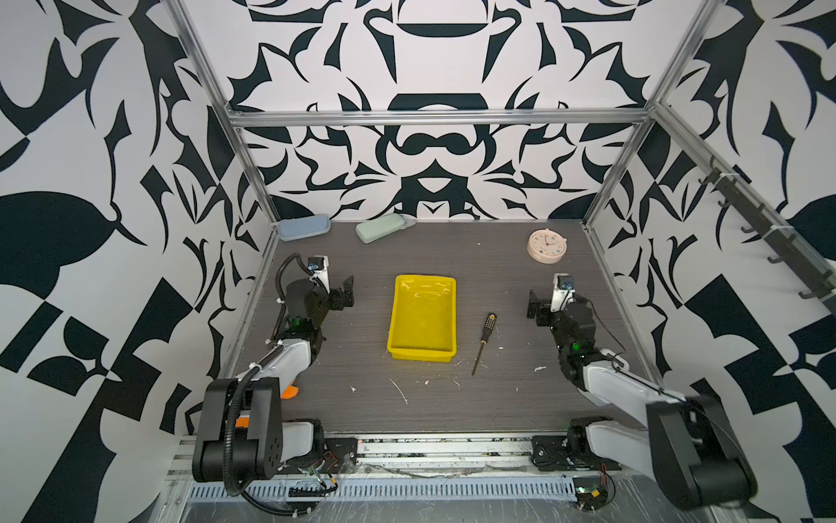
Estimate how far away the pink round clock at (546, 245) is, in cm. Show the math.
Edge pixels: (528, 236), (564, 254)
Actual size ≈ 12.9 cm
Size in pixels = √((564 - 528)² + (254 - 236)²) = 40 px
Focal length ≈ 330 px
Depth = focal length × actual size / size in pixels = 330 × 12.9 / 40 = 106.4 cm
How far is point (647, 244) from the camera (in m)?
0.969
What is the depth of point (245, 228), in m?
1.085
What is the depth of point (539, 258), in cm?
110.9
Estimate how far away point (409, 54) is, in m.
0.838
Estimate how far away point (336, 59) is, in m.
0.841
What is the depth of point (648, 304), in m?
0.965
